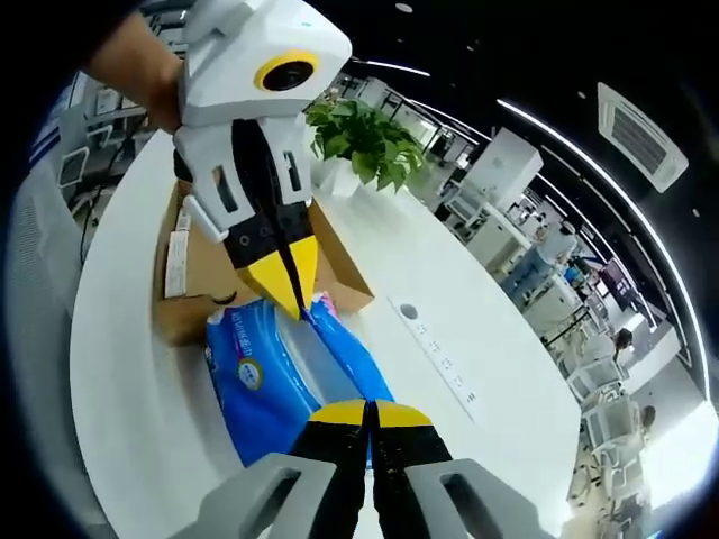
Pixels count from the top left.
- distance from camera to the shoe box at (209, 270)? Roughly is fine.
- About 30 centimeters from the camera.
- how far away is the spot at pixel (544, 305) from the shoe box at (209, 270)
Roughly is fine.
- It comes to 309 centimeters.
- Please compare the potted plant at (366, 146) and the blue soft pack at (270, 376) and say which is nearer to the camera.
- The blue soft pack sits closer.
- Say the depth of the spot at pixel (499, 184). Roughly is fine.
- Depth: 418 centimeters.
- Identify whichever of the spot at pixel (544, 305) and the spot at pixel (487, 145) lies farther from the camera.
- It would be the spot at pixel (487, 145).
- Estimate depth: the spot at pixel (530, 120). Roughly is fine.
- Approximately 257 centimeters.
